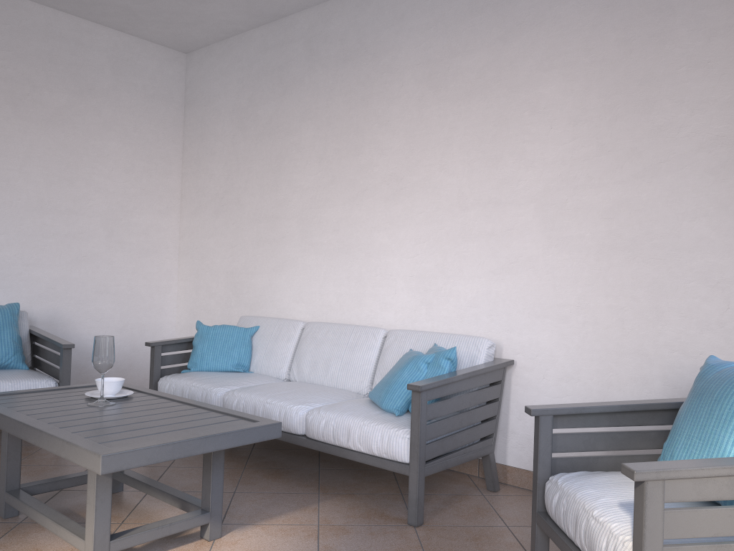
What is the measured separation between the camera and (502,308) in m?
3.33

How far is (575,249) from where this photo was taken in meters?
3.09

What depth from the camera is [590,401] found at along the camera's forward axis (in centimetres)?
301

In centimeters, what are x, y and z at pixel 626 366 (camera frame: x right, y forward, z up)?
(119, 291, -42)

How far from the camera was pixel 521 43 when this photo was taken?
10.9ft

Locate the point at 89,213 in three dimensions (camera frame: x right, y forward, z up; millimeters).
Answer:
(-2080, 4760, 464)

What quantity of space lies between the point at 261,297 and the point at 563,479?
2.94m

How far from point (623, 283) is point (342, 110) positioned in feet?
6.97

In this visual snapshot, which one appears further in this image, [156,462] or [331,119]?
[331,119]

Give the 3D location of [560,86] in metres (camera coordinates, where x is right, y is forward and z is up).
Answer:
(0.97, 3.16, 0.94)

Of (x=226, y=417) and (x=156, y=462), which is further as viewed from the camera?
(x=226, y=417)

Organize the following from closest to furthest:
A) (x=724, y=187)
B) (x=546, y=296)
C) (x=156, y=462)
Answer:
1. (x=156, y=462)
2. (x=724, y=187)
3. (x=546, y=296)

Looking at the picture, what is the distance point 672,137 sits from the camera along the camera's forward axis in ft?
9.23

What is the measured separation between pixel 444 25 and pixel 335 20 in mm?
907

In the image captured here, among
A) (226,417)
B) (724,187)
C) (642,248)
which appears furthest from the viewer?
(642,248)

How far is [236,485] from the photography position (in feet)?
10.3

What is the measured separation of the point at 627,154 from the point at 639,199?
22cm

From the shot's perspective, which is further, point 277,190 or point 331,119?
point 277,190

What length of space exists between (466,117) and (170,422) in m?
2.24

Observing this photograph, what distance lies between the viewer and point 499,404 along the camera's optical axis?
10.4 feet

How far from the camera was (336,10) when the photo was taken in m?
4.21

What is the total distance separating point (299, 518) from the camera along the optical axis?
107 inches

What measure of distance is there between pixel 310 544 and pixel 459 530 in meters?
0.63
